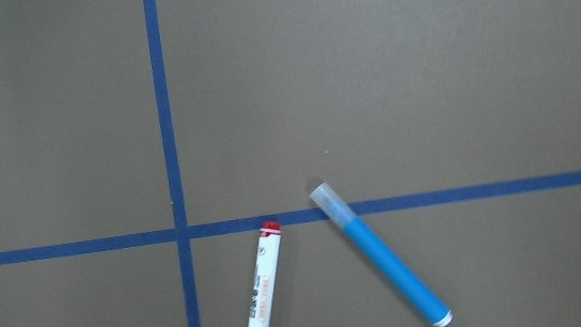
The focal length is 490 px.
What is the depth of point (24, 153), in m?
0.400
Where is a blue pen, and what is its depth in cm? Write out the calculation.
Pixel: (324, 196)
Opposite edges: (316, 189), (447, 324)
Size in the image = sqrt((447 - 316)^2 + (324 - 189)^2) = 188 px
Physical size: about 13.1 cm
Distance from the camera = focal length * physical size / size in the image = 490 * 13.1 / 188 = 34.1 cm
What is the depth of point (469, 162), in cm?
35.7
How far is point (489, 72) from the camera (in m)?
0.359
